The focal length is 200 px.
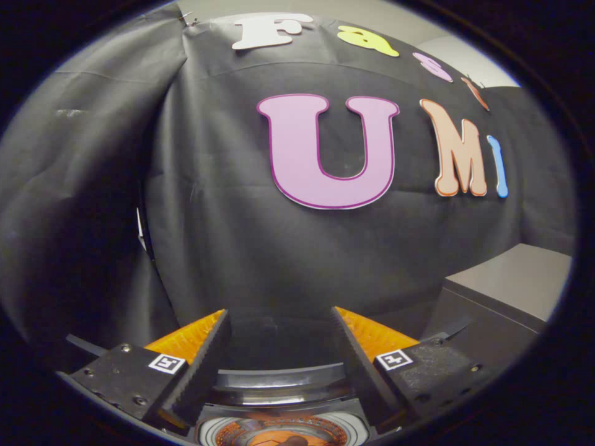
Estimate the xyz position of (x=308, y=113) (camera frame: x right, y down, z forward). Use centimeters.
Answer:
(2.5, -23.9, 33.1)

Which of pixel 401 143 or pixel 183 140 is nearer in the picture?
pixel 183 140

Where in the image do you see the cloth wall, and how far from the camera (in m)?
(230, 248), 0.345 m

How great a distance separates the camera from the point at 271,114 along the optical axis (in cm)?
32.5

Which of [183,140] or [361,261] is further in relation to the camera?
[361,261]

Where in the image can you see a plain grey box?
(509,297)

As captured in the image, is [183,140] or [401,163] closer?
[183,140]

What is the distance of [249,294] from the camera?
0.359m

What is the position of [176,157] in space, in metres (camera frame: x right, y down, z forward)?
(-0.214, -0.140, 0.302)

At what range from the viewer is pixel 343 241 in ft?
1.211

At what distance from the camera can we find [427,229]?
394 millimetres

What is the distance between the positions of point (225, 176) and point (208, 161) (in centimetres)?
4.5

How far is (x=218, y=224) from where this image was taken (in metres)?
0.337

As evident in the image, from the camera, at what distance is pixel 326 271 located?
37.2 cm

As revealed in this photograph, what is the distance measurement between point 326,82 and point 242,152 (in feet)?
0.831

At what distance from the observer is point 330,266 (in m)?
0.372

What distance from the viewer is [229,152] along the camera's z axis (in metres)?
0.327

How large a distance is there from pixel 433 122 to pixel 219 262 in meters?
0.625

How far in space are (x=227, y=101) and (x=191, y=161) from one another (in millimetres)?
158
